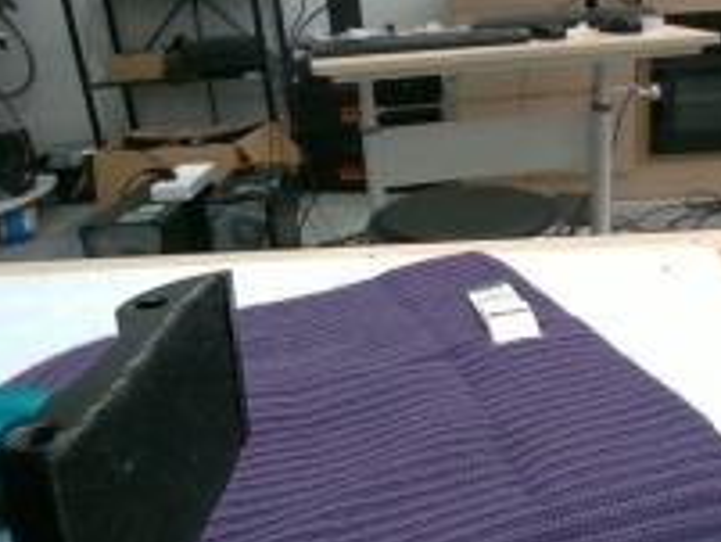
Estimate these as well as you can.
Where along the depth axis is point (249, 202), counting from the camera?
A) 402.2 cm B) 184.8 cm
B
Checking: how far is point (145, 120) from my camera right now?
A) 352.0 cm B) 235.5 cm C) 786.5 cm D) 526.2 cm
A
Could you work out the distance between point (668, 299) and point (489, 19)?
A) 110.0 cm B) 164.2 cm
B
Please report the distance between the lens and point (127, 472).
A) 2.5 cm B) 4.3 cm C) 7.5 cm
C
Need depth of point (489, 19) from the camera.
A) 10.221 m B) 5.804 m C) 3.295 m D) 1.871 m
D
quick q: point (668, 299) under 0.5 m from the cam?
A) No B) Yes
B
